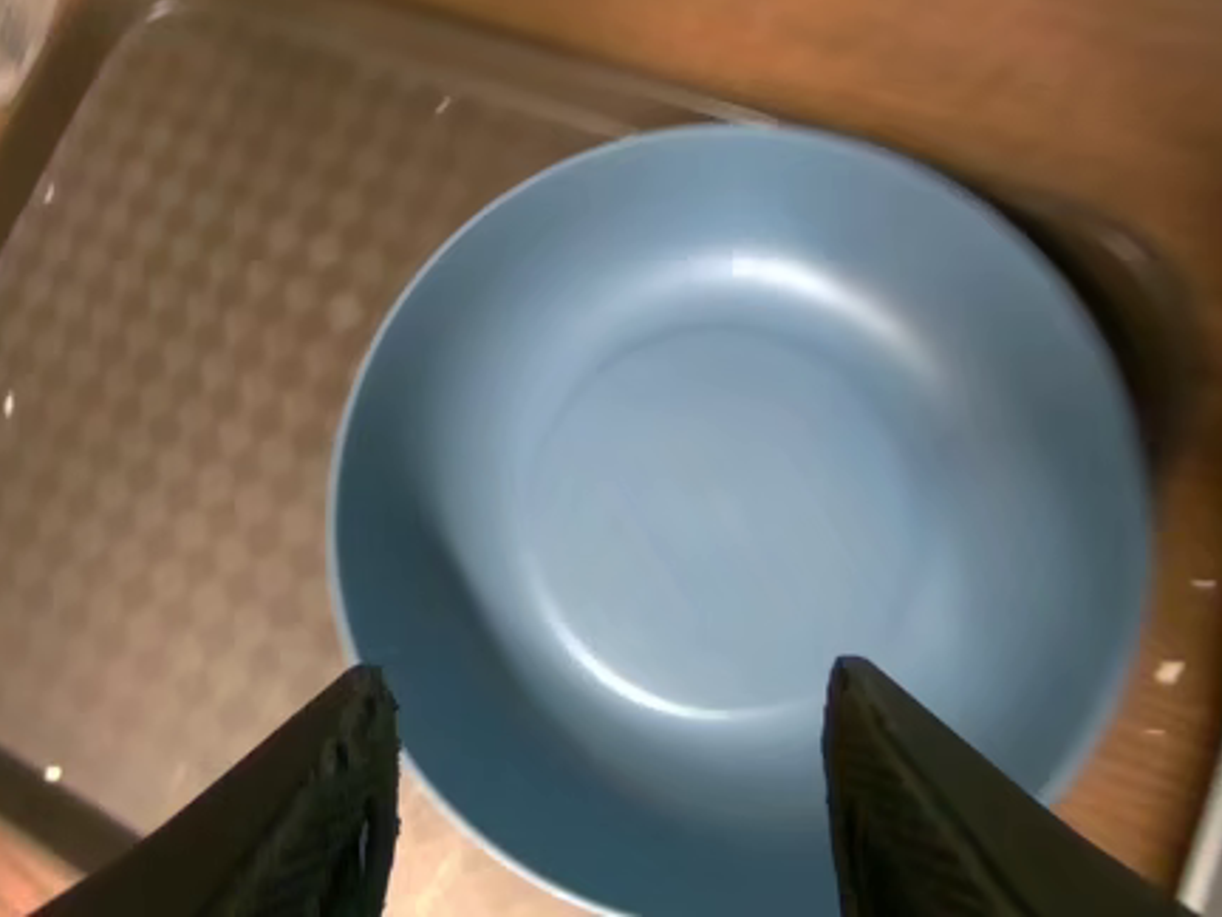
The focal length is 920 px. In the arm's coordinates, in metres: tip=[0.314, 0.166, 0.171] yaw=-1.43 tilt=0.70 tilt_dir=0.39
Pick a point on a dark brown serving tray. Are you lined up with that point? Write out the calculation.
Dark brown serving tray: at (46, 595)
Where the gripper would land if lowered vertically: (714, 676)
Offset right in the picture ≈ -0.226 m
Offset up in the picture ≈ 0.021 m
Picture right, in the arm's axes = (cos(yaw), sin(yaw)) = (cos(-1.43), sin(-1.43)) = (0.140, -0.990)
Picture up, in the arm's axes = (-sin(yaw), cos(yaw)) = (0.990, 0.140)
Move = offset right × picture right + offset up × picture up = -0.226 × (0.140, -0.990) + 0.021 × (0.990, 0.140) = (-0.011, 0.227) m
Goal = tip + move = (0.314, 0.166) + (-0.011, 0.227) = (0.303, 0.393) m
Distance to move = √((-0.011)² + 0.227²) = 0.227 m
Lined up (within 0.02 m)? 0.227 ≥ 0.02, so no
